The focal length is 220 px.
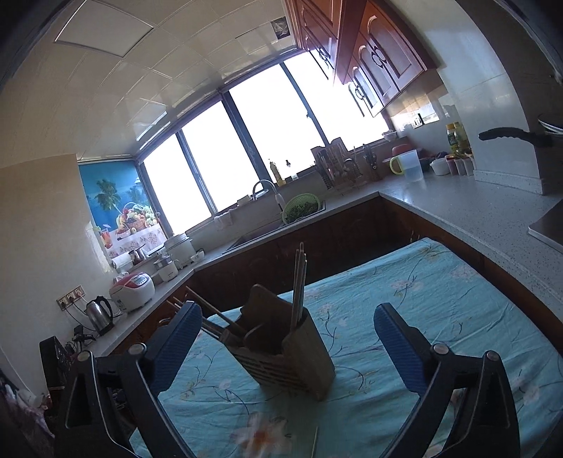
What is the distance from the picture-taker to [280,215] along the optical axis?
6.147ft

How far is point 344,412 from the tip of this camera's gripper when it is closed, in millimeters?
239

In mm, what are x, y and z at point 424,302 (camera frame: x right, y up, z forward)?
(267, -117, 344)

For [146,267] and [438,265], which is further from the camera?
[146,267]

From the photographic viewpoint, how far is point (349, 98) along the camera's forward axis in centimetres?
159.1

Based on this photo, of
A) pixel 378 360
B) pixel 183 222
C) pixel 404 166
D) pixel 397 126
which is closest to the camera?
pixel 378 360

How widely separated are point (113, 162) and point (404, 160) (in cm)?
272.0

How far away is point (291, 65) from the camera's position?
160.5 centimetres

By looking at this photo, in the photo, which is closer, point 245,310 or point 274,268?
point 245,310

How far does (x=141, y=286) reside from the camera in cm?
113.8

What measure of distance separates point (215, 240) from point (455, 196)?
1987mm

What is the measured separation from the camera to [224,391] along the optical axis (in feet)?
1.16

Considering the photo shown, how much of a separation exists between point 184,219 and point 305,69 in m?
2.06

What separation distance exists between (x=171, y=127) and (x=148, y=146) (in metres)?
0.41

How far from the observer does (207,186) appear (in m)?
2.14

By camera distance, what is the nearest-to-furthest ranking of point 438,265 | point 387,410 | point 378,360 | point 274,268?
1. point 387,410
2. point 378,360
3. point 438,265
4. point 274,268

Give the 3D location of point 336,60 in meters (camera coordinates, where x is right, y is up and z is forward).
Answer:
(0.331, 1.179, 1.020)

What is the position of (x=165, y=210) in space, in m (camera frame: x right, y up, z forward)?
(-1.439, 0.364, 2.284)

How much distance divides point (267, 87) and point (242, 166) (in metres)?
0.85

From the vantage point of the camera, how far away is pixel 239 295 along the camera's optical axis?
1562mm

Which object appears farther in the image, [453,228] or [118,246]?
[118,246]

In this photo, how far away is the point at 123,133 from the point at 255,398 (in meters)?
2.39

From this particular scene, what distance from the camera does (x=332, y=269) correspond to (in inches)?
55.04

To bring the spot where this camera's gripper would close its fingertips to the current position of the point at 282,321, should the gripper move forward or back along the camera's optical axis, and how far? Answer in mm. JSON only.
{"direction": "forward", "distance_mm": 176}

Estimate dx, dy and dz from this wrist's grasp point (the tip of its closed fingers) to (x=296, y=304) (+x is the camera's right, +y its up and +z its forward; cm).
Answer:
(1.2, -4.1, 13.3)

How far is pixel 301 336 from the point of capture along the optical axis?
25.9 centimetres

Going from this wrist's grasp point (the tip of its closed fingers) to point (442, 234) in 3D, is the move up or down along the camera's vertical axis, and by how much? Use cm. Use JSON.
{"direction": "up", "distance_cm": 5.8}
